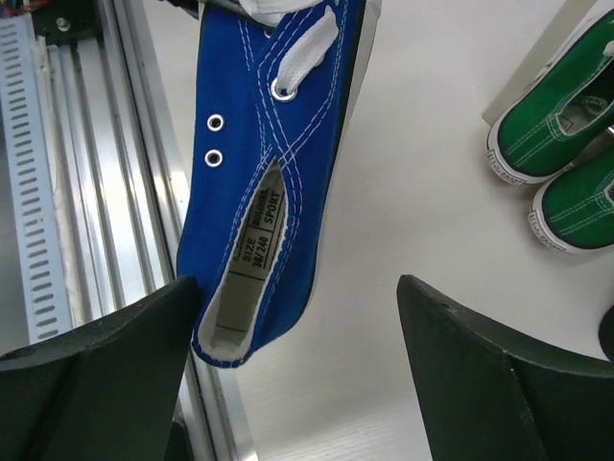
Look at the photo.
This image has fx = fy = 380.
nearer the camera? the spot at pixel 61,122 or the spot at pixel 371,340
The spot at pixel 371,340
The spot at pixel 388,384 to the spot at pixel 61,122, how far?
16.2 in
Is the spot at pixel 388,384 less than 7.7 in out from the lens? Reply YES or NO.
NO
